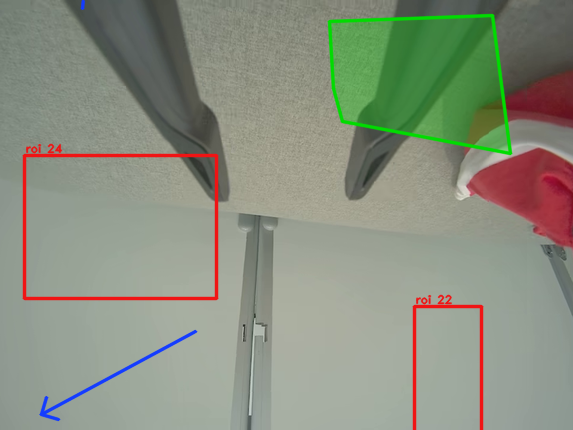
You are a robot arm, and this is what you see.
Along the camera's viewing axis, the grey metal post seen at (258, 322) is 632 mm out.
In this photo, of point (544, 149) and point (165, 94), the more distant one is point (544, 149).
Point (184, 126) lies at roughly 77 mm from the camera.
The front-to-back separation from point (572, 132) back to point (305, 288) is 554 mm.
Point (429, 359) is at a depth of 669 mm.
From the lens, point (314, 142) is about 281 mm away.
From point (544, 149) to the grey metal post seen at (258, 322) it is 588 mm.
